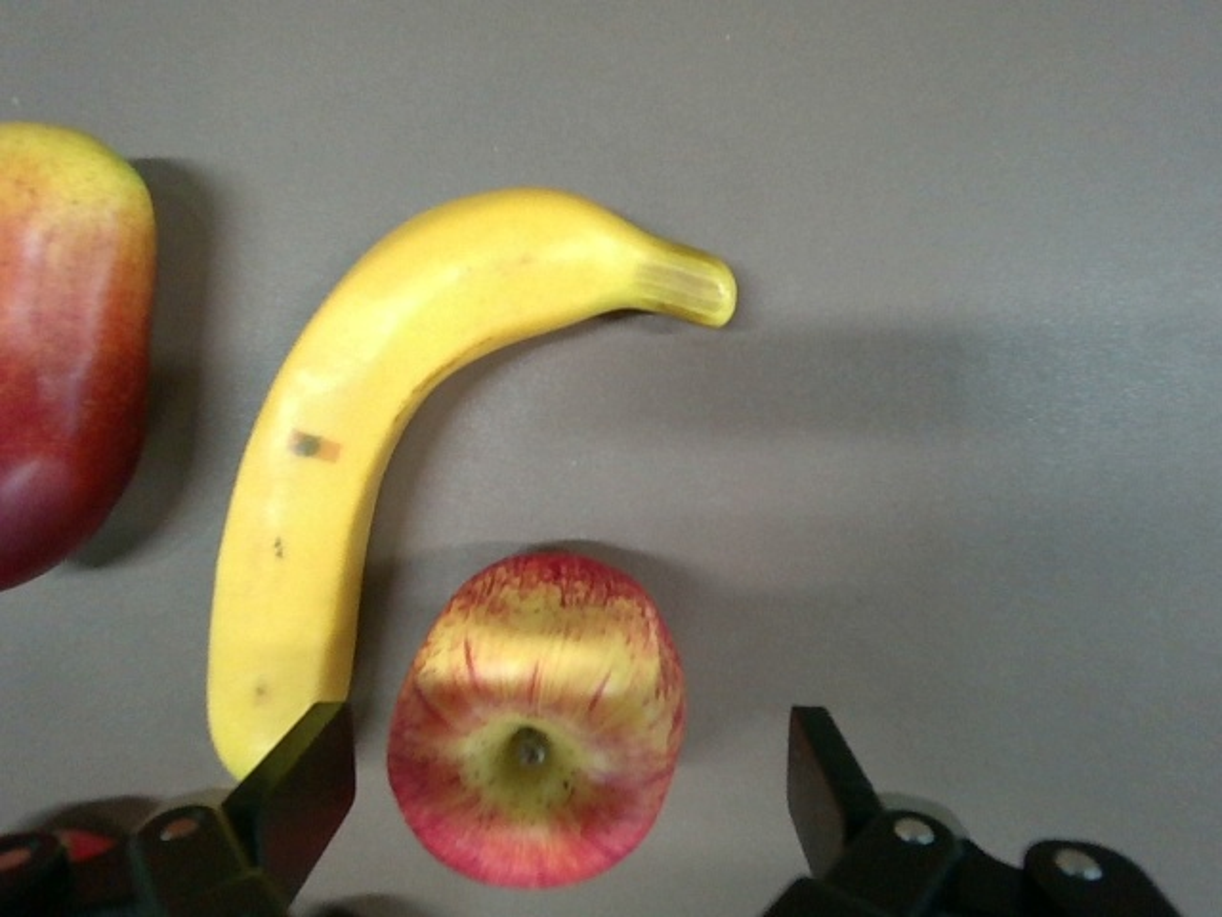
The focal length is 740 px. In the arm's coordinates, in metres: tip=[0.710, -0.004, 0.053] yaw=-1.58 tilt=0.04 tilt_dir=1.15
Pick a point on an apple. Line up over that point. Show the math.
Apple: pixel (539, 746)
Going straight down, the gripper lands at: (570, 746)
Offset right in the image ~ -0.007 m
Offset up in the image ~ 0.001 m
Image right, in the arm's axes = (cos(yaw), sin(yaw)) = (cos(-1.58), sin(-1.58)) = (-0.009, -1.000)
Image up, in the arm's axes = (-sin(yaw), cos(yaw)) = (1.000, -0.009)
Move = offset right * image right + offset up * image up = -0.007 * (-0.009, -1.000) + 0.001 * (1.000, -0.009) = (0.001, 0.007) m
Goal = tip + move = (0.710, -0.004) + (0.001, 0.007) = (0.711, 0.003) m
Length of the move = sqrt(0.001**2 + 0.007**2) = 0.007 m
Lined up already (within 0.02 m)? 0.007 < 0.02, so yes
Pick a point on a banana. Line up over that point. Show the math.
Banana: pixel (382, 459)
Going straight down, the gripper lands at: (570, 746)
Offset right in the image ~ -0.050 m
Offset up in the image ~ 0.063 m
Image right, in the arm's axes = (cos(yaw), sin(yaw)) = (cos(-1.58), sin(-1.58)) = (-0.009, -1.000)
Image up, in the arm's axes = (-sin(yaw), cos(yaw)) = (1.000, -0.009)
Move = offset right * image right + offset up * image up = -0.050 * (-0.009, -1.000) + 0.063 * (1.000, -0.009) = (0.063, 0.049) m
Goal = tip + move = (0.710, -0.004) + (0.063, 0.049) = (0.773, 0.045) m
Length of the move = sqrt(0.063**2 + 0.049**2) = 0.080 m
Lined up already (within 0.02 m)? 0.080 >= 0.02, so no
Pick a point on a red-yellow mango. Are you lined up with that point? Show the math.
Red-yellow mango: pixel (67, 344)
Going straight down, the gripper lands at: (570, 746)
Offset right in the image ~ -0.119 m
Offset up in the image ~ 0.092 m
Image right, in the arm's axes = (cos(yaw), sin(yaw)) = (cos(-1.58), sin(-1.58)) = (-0.009, -1.000)
Image up, in the arm's axes = (-sin(yaw), cos(yaw)) = (1.000, -0.009)
Move = offset right * image right + offset up * image up = -0.119 * (-0.009, -1.000) + 0.092 * (1.000, -0.009) = (0.093, 0.118) m
Goal = tip + move = (0.710, -0.004) + (0.093, 0.118) = (0.803, 0.114) m
Length of the move = sqrt(0.093**2 + 0.118**2) = 0.150 m
Lined up (within 0.02 m)? 0.150 >= 0.02, so no
